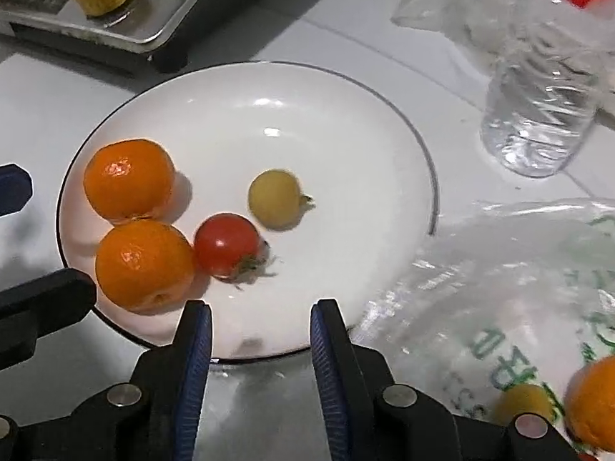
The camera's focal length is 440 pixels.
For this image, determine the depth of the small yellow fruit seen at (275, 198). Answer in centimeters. about 19.4cm
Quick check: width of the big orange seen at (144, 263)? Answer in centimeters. about 4.0cm
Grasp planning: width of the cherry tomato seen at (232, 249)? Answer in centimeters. about 2.8cm
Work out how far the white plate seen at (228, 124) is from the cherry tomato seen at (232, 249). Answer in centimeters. about 9.9cm
